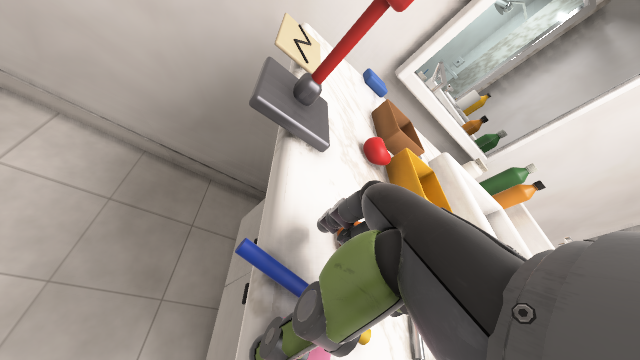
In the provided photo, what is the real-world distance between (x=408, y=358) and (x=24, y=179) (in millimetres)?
1176

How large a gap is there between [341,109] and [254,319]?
14.68 inches

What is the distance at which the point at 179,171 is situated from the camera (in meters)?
1.113

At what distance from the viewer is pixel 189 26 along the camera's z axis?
0.701m

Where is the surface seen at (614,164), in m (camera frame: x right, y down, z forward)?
(1.451, -0.076, 1.149)

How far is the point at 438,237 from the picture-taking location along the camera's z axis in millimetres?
72

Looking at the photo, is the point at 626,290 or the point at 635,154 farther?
the point at 635,154

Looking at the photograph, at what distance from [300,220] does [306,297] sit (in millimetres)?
117

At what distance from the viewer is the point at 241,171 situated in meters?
1.172

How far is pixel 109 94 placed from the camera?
33.93 inches

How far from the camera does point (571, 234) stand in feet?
5.505

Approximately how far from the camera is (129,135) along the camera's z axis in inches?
38.95

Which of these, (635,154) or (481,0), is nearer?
(481,0)

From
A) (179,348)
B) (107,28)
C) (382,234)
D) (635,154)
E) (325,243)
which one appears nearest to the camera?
(382,234)

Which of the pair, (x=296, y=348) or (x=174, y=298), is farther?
(x=174, y=298)

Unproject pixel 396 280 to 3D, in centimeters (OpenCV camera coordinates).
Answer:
(2.6, 3.4, 8.0)

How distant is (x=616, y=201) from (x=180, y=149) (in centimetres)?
242.6

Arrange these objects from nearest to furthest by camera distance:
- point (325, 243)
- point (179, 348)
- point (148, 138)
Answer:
point (325, 243)
point (179, 348)
point (148, 138)

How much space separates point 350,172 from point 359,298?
0.848 feet

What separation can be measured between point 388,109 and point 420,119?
524 mm

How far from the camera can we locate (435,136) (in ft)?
3.328

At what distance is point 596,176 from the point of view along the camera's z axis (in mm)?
1214

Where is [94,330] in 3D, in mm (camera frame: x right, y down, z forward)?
(-664, 443, 686)
